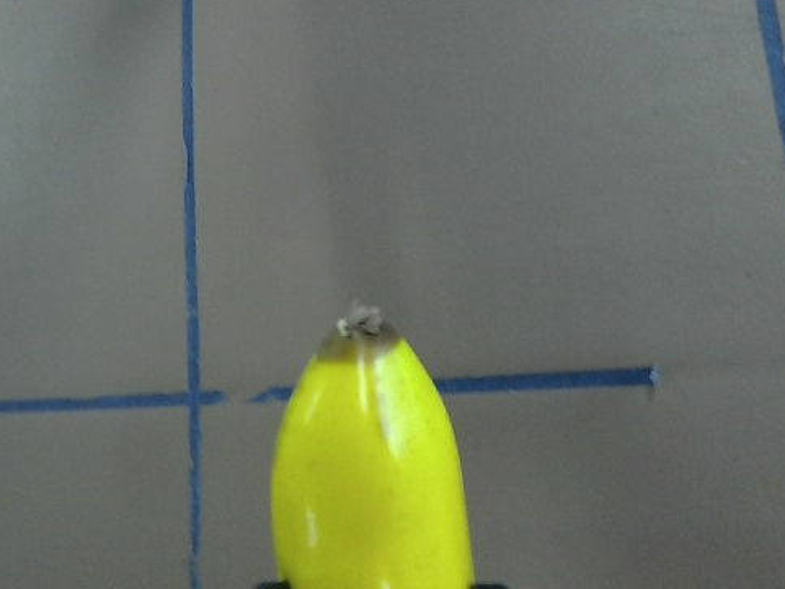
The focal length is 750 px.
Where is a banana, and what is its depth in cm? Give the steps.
Position in the image: (371, 537)
Opposite edges: (272, 475), (457, 454)
Size in pixels = sqrt((457 - 272)^2 + (475 - 454)^2) = 186 px
Real size: about 3.6 cm
Distance from the camera = focal length * real size / size in pixels = 750 * 3.6 / 186 = 14.5 cm
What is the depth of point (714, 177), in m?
0.44
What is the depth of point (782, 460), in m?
0.40
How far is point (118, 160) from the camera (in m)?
0.61
